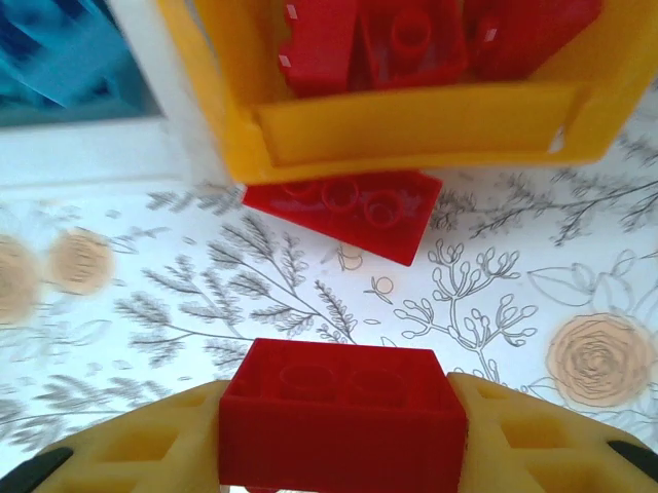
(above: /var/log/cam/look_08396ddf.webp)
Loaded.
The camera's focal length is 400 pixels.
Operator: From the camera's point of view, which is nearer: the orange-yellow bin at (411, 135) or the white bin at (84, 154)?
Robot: The orange-yellow bin.
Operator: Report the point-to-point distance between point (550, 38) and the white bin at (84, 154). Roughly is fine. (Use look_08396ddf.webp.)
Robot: About 157mm.
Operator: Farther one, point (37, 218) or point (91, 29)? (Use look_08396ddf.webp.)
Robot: Point (37, 218).
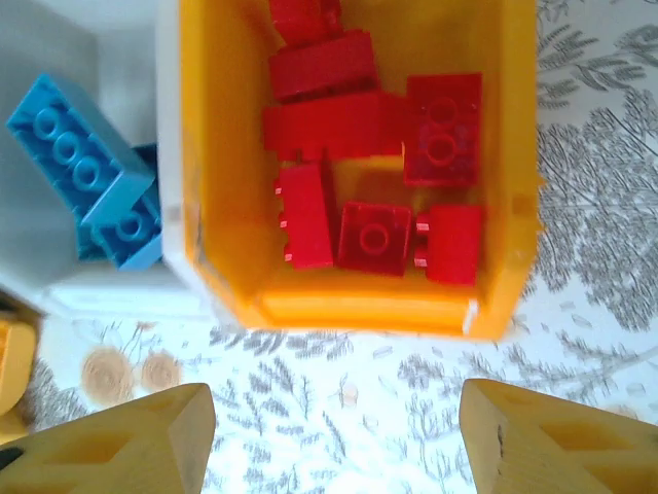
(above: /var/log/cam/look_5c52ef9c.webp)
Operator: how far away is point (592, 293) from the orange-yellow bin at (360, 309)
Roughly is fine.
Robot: About 112mm.
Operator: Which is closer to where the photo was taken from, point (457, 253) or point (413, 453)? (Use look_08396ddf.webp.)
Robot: Point (413, 453).
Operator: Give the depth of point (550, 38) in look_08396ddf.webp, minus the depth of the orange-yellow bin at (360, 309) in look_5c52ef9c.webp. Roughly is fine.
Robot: -59mm.
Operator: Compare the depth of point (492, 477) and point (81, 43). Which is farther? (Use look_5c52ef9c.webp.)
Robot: Point (81, 43).
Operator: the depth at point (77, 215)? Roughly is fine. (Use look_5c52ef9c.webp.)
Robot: About 168mm.
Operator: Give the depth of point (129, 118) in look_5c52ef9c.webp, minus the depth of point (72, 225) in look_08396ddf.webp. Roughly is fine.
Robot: 66mm.
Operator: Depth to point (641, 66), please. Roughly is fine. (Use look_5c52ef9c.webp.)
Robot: About 178mm.
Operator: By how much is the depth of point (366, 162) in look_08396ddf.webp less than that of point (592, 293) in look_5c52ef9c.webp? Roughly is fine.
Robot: 64mm.
